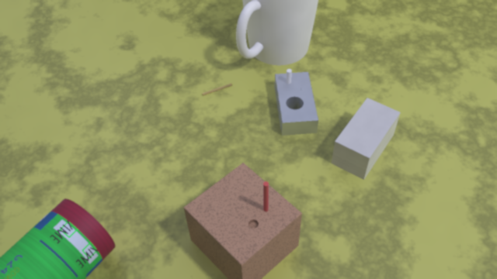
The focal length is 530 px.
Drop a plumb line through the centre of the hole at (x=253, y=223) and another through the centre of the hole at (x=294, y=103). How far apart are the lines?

6.5 inches

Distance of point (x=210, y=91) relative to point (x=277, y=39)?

3.6 inches

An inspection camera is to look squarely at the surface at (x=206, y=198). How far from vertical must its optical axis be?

0°

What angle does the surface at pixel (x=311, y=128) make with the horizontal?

90°

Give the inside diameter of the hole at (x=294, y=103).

0.7 inches

